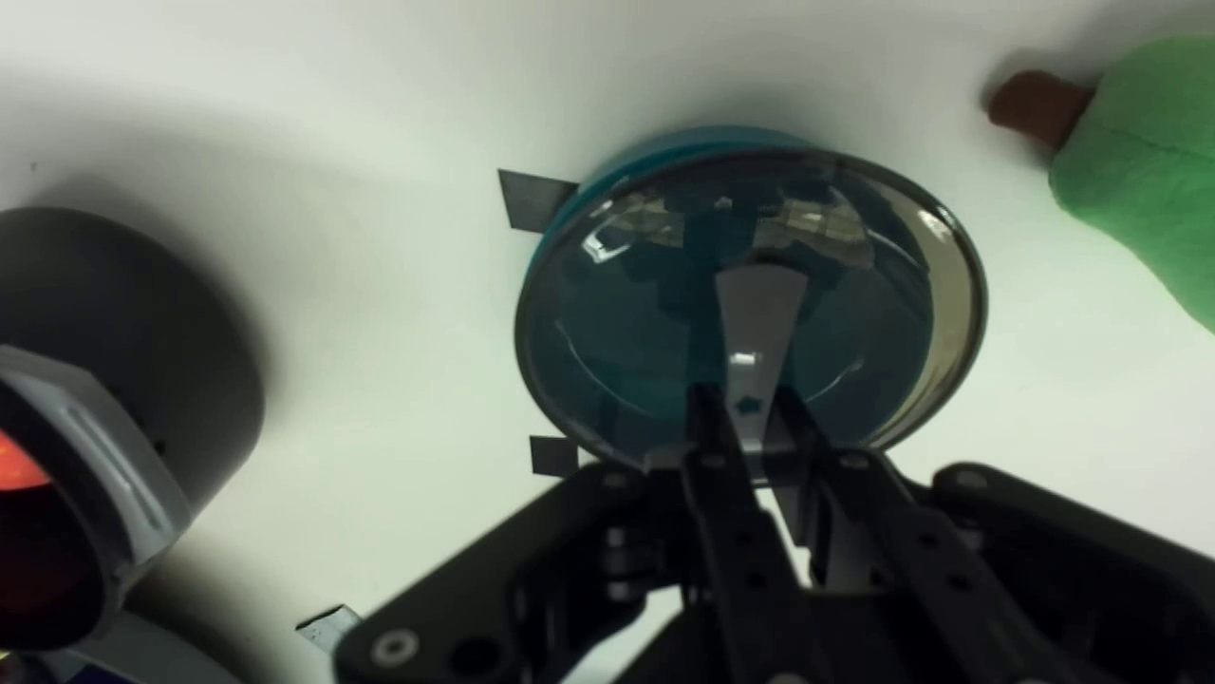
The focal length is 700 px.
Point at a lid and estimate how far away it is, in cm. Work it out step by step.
Position in the image: (651, 300)
Endpoints: (516, 320), (982, 287)
Span in pixels = sqrt((982 - 516)^2 + (320 - 287)^2) = 467 px
Actual span: about 11.6 cm
Depth = focal length * actual span / span in pixels = 700 * 11.6 / 467 = 17.4 cm
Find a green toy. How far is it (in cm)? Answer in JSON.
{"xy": [1128, 131], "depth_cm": 15.3}
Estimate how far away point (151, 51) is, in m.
0.195
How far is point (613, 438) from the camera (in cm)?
20.2
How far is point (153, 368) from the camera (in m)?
0.189
